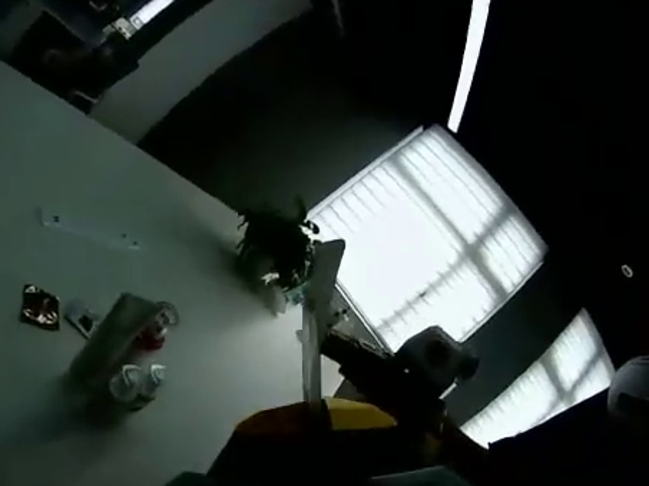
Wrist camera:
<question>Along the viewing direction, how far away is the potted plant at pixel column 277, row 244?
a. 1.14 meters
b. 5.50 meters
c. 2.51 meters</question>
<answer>a</answer>
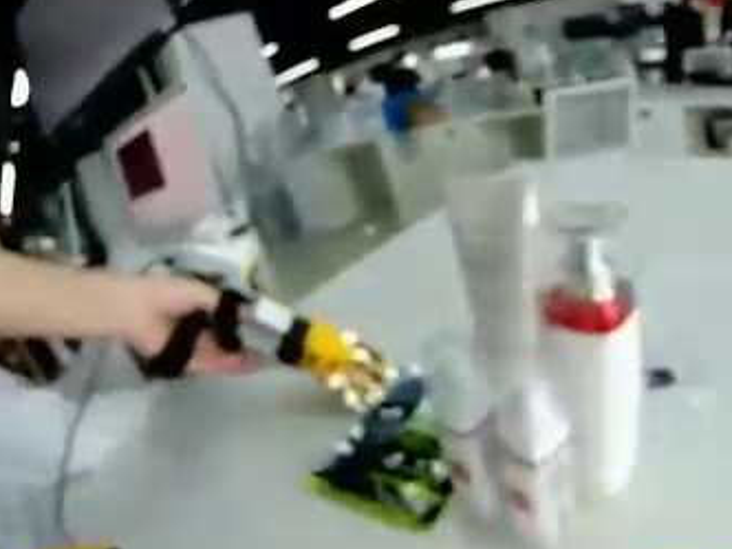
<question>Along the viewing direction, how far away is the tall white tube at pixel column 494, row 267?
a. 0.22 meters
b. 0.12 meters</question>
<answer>a</answer>
